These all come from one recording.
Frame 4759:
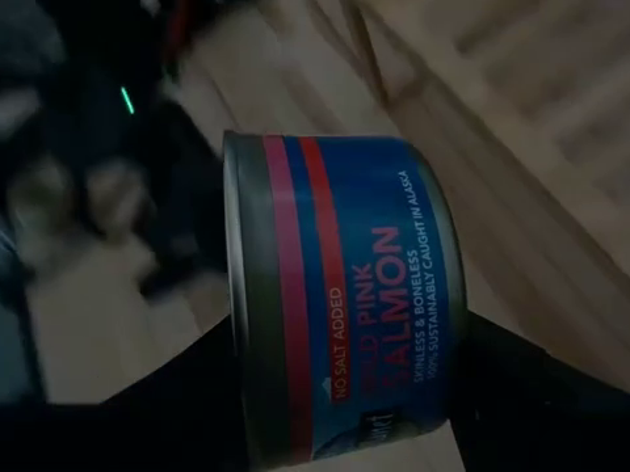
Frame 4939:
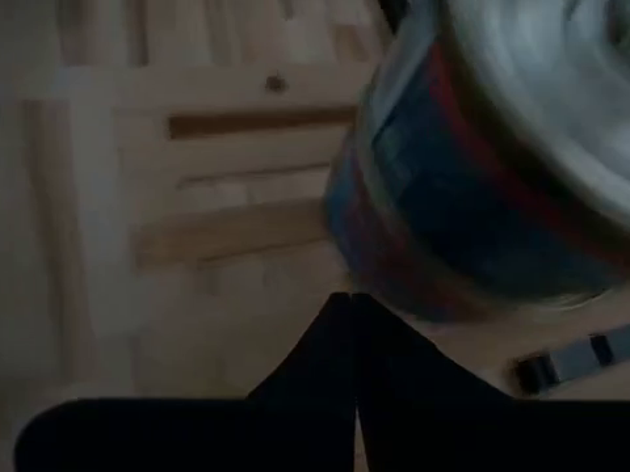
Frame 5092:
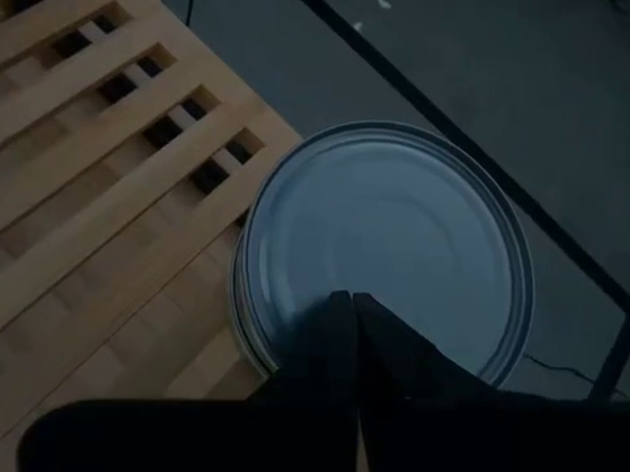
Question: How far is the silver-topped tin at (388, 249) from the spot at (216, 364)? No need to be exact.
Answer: Approx. 8 centimeters

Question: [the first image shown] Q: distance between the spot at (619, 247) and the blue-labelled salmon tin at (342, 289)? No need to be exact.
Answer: Approx. 16 centimeters

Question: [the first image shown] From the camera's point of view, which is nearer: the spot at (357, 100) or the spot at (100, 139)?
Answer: The spot at (100, 139)

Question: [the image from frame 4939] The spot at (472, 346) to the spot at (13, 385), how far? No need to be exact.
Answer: Approx. 25 centimeters

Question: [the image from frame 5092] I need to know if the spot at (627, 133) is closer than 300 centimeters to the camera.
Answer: Yes

